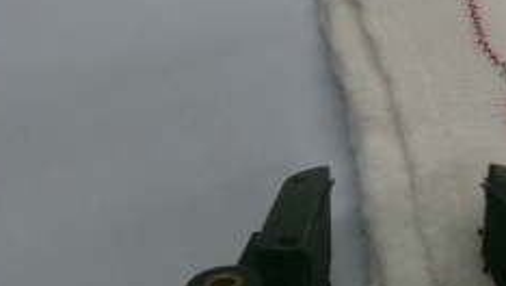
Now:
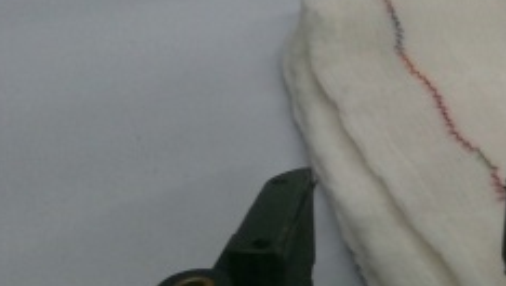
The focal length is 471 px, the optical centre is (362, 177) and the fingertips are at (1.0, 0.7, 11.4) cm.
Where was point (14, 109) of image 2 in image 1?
[38, 64]
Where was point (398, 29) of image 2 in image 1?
out of view
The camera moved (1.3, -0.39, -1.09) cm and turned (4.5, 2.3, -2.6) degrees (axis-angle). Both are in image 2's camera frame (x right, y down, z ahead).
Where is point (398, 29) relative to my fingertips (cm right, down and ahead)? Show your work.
Match in image 1: out of view, so can't triangulate
Depth ≈ 17.2 cm
Right of the camera = (x − centre x) × depth / focal length = (398 − 362) × 17.2 / 471 = 1.3 cm
Down from the camera = (y − centre y) × depth / focal length = (29 − 177) × 17.2 / 471 = -5.4 cm
From the fingertips = (right, down, depth) − fingertips = (1.3, -5.4, 17.2) − (1.0, 0.7, 11.4) = (0.3, -6.1, 5.8) cm
Between the fingers? no
